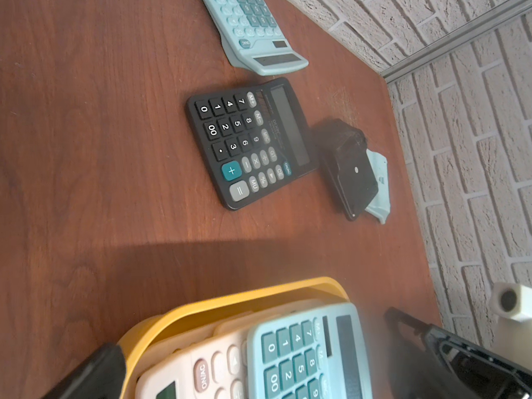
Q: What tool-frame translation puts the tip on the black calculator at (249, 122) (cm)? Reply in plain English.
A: 1.0 cm left, 0.8 cm up and 25.4 cm forward to reach the black calculator at (249, 122).
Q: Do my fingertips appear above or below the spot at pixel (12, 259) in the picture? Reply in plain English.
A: The fingertips appear below the spot at pixel (12, 259) in the picture.
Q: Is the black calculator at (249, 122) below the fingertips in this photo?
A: No.
